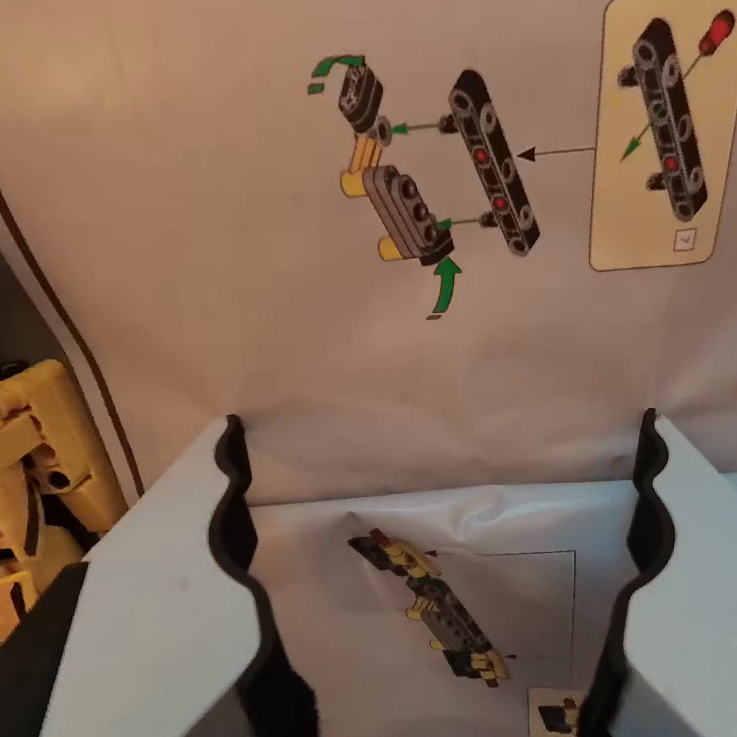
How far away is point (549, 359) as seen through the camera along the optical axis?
133 millimetres

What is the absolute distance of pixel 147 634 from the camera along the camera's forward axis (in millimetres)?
74

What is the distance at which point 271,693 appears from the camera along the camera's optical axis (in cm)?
6.8

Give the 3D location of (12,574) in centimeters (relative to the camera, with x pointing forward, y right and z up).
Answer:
(13.2, -8.0, -4.8)

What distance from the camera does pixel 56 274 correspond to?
0.145m

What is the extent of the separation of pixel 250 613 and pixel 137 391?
9.1cm

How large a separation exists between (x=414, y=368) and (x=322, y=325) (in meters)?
0.024

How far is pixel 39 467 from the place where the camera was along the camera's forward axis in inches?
5.77

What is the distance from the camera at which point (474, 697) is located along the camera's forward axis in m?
0.163

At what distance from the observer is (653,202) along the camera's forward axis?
0.119 metres

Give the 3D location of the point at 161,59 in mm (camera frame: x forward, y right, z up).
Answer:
(127, -38, 57)

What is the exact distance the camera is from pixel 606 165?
11.9 centimetres

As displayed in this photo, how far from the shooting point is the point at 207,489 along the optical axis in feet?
0.342

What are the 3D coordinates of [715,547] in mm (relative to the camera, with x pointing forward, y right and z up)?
(78, 56, -29)
